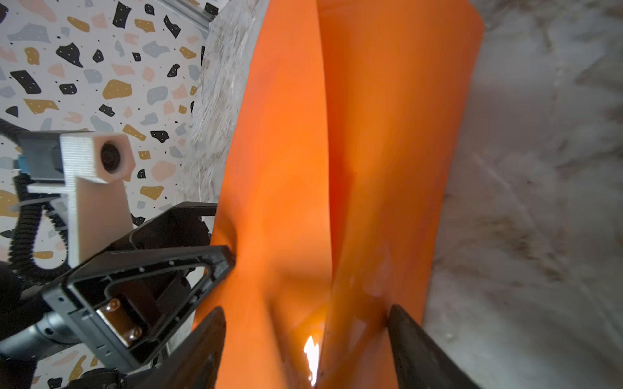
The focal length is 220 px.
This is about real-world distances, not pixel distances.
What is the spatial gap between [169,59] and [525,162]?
754 millimetres

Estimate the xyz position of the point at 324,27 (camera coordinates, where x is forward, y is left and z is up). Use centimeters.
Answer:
(7.4, -0.6, 5.2)

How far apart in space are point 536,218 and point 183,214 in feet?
0.802

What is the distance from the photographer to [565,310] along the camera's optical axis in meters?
0.087

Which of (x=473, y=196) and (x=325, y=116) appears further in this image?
(x=473, y=196)

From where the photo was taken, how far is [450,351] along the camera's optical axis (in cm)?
11.2

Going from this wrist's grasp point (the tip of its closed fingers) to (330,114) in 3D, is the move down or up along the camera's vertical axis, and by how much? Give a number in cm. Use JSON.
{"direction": "up", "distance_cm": 7.6}

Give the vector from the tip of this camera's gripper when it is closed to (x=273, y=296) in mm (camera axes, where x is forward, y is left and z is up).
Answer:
(6, 16, 6)

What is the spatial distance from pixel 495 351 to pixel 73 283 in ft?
0.696

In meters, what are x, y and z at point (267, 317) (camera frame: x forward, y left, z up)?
(0.103, 0.018, -0.055)

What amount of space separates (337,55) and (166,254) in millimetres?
131

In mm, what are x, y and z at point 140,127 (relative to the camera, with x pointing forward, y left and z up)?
(583, 444, 163)

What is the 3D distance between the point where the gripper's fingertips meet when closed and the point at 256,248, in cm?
4.2

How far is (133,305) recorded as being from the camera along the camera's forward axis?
0.129 metres

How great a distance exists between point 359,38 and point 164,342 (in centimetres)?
18.0

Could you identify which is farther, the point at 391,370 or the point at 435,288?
the point at 435,288

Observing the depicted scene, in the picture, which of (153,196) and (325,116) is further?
(153,196)

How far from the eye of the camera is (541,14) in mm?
104

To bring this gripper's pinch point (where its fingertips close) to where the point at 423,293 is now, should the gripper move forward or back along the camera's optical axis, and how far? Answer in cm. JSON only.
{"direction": "forward", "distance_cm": 2.5}

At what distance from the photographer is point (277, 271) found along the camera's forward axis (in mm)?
101

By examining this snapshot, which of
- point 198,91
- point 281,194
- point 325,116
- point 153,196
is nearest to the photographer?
point 325,116

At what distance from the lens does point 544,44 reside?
102 millimetres

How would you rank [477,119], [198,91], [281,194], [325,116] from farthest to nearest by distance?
1. [198,91]
2. [477,119]
3. [281,194]
4. [325,116]

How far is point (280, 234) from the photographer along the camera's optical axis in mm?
99

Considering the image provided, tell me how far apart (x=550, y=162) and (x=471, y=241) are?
0.148ft

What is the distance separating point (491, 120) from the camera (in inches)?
4.44

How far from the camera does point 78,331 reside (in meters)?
0.125
